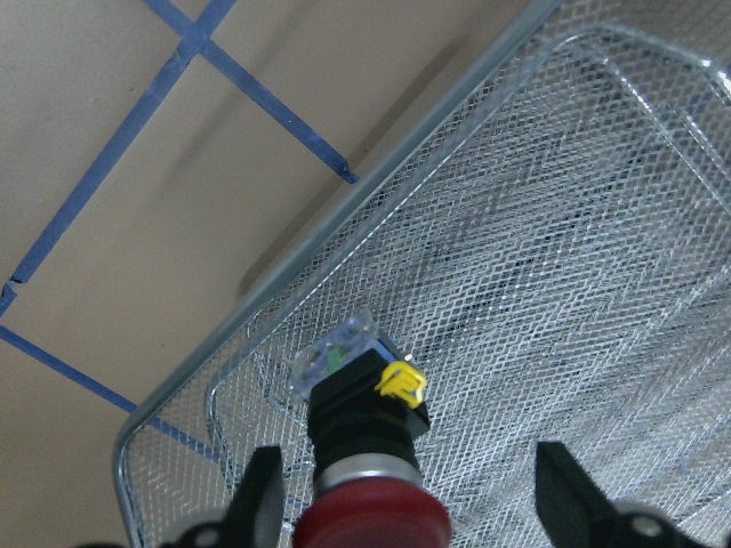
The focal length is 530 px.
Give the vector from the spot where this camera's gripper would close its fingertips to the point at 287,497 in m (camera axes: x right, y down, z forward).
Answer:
(-0.061, 0.078, 0.162)

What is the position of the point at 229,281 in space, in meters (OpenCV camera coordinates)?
(-0.091, 0.005, 0.347)

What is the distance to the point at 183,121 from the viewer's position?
0.990 ft

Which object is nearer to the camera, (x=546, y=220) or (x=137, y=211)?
(x=546, y=220)

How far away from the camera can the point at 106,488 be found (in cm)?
42.4

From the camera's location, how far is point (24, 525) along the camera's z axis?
17.25 inches

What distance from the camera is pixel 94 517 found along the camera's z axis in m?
0.437

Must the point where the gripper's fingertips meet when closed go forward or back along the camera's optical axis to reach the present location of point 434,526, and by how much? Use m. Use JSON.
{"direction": "back", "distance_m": 0.036}

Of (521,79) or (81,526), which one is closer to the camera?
(521,79)

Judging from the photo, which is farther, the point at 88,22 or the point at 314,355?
the point at 88,22

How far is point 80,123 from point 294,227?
0.133 metres

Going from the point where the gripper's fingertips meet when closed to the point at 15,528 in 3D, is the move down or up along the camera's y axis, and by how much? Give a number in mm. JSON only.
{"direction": "down", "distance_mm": 154}

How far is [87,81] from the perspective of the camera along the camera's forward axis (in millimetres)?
290

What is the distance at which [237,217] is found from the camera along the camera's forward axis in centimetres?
32.8

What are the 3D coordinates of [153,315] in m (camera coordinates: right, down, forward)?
(-0.144, 0.028, 0.356)

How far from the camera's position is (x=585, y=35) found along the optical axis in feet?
0.671

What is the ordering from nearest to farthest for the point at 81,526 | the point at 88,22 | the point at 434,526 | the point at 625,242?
the point at 434,526, the point at 625,242, the point at 88,22, the point at 81,526

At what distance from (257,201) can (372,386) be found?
198 mm

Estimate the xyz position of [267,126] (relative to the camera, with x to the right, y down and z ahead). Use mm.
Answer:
(-57, -85, 305)

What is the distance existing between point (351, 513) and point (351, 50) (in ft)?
0.800

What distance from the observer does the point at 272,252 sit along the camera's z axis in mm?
340

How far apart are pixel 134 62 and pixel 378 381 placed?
23.5 cm

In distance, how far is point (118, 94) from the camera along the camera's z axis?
0.963 ft

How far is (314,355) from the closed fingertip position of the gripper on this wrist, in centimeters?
4.8

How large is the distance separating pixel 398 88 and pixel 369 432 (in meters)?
0.215

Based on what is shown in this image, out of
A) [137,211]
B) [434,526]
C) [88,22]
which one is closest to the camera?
[434,526]
